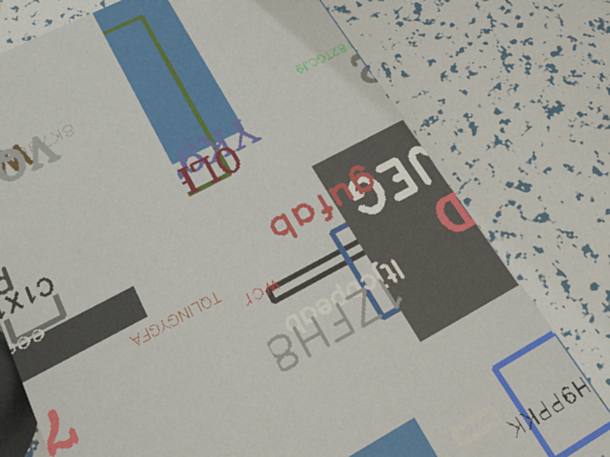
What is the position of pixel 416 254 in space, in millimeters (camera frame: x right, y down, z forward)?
(36, 8, 189)

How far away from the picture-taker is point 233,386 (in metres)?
0.18

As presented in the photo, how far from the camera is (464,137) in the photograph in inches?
8.65

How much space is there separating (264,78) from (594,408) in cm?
15.1

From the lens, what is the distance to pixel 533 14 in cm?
23.8

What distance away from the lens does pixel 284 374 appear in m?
0.18

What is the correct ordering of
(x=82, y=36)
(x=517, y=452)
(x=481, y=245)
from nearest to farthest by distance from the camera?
(x=517, y=452), (x=481, y=245), (x=82, y=36)

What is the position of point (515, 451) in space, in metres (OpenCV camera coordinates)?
(0.060, 0.064, 0.168)

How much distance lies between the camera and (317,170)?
20.0 centimetres

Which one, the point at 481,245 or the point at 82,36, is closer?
the point at 481,245

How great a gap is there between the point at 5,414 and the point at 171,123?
106 millimetres

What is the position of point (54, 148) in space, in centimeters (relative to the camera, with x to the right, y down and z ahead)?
(-8.7, -2.8, 20.5)

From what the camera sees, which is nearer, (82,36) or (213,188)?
(213,188)

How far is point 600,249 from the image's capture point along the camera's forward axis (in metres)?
0.20

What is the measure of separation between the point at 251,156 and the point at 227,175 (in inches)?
0.42

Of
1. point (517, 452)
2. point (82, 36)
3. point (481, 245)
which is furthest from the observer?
point (82, 36)

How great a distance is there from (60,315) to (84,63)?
0.09 metres

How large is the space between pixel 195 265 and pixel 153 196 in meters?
0.03

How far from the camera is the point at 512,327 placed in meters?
0.18

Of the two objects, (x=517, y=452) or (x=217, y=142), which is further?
(x=217, y=142)

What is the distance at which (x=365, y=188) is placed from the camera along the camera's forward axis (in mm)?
197

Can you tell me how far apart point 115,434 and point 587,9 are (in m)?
0.23

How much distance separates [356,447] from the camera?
0.557ft
